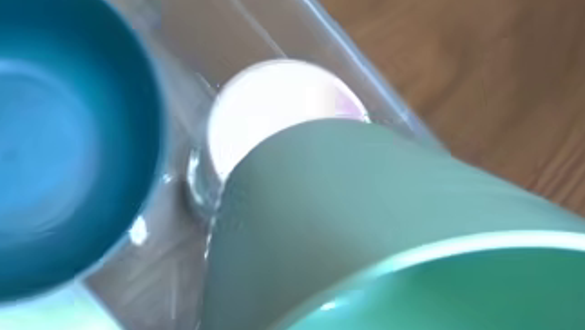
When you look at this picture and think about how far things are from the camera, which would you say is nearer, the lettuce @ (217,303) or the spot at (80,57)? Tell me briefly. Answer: I don't see the lettuce anywhere in the frame.
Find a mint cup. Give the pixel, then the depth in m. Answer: (428,316), 0.141 m
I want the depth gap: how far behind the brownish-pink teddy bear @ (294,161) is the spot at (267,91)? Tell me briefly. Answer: This photo doesn't show any brownish-pink teddy bear.
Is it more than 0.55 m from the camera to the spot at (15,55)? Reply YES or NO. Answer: NO.
